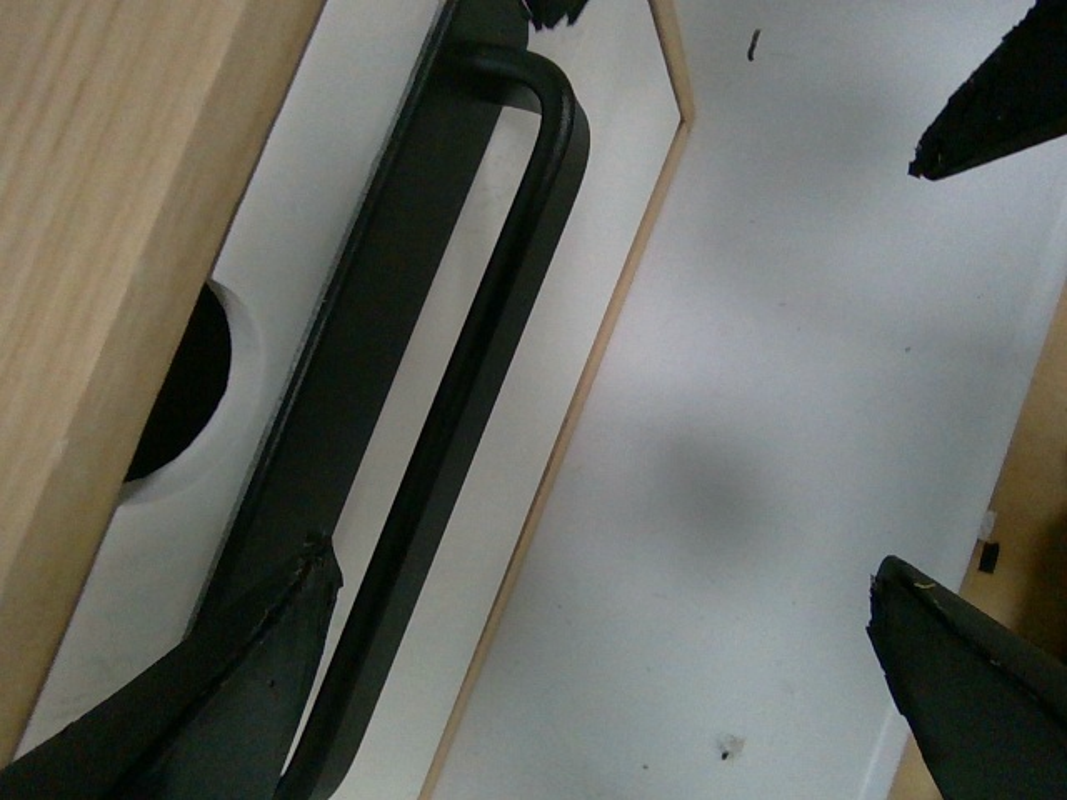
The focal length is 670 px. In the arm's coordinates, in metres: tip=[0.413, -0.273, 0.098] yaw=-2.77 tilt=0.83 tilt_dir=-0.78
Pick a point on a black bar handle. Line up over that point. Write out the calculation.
Black bar handle: at (500, 317)
Going straight down, the gripper lands at: (727, 557)
Offset right in the picture ~ -0.022 m
Offset up in the picture ~ 0.044 m
Picture right, in the arm's axes = (cos(yaw), sin(yaw)) = (cos(-2.77), sin(-2.77)) = (-0.932, -0.363)
Picture up, in the arm's axes = (-sin(yaw), cos(yaw)) = (0.363, -0.932)
Move = offset right * picture right + offset up * picture up = -0.022 * (-0.932, -0.363) + 0.044 * (0.363, -0.932) = (0.036, -0.033) m
New position = tip + move = (0.413, -0.273) + (0.036, -0.033) = (0.449, -0.306) m
Length of the move = sqrt(0.036**2 + (-0.033)**2) = 0.049 m
Already lined up (within 0.02 m)? 0.049 >= 0.02, so no
